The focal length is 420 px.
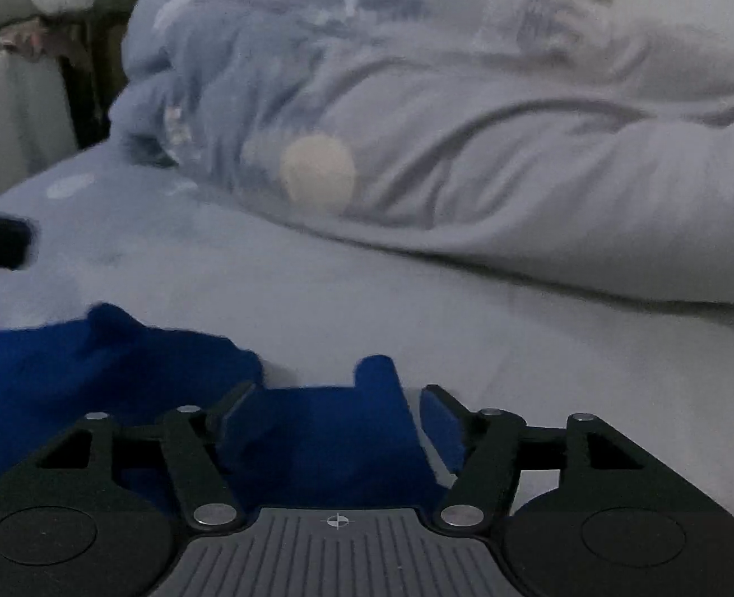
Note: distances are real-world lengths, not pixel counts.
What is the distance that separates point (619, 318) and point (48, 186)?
0.777m

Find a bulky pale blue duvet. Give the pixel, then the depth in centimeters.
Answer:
[456, 140], 30.7 centimeters

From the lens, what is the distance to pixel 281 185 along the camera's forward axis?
0.370 metres

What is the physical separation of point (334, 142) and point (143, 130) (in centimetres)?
31.1

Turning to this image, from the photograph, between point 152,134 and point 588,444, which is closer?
point 588,444

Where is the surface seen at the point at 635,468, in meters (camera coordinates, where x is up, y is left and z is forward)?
(-0.034, -0.054, 0.067)

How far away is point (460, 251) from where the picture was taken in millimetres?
323

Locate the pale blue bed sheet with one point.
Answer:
[400, 319]

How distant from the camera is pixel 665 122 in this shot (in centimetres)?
27.1

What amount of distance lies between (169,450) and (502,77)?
0.398m

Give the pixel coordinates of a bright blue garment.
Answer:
[64,381]

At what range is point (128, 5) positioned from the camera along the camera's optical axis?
2.346ft

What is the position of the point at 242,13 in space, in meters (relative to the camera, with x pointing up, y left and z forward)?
(0.332, 0.140, 0.391)

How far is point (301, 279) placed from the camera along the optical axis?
1.087 feet

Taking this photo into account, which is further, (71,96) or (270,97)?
(71,96)

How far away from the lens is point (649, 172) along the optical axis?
25.0 centimetres

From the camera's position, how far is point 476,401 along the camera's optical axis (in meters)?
0.243

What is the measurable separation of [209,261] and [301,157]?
4.84 inches

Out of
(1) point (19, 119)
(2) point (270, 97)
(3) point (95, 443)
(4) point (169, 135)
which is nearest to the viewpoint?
(3) point (95, 443)

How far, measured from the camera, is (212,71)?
0.390m
